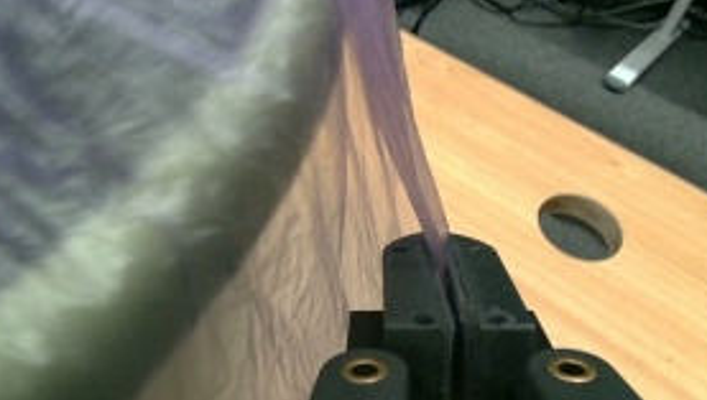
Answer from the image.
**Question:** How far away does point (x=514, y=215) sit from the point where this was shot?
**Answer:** 31.3 cm

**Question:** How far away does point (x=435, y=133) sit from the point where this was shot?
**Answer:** 35.4 cm

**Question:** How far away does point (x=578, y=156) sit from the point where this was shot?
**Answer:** 35.0 cm

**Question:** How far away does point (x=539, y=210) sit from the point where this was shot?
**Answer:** 32.0 cm

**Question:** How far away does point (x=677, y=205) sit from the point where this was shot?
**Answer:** 32.8 cm

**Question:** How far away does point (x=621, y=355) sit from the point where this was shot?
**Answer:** 25.6 cm

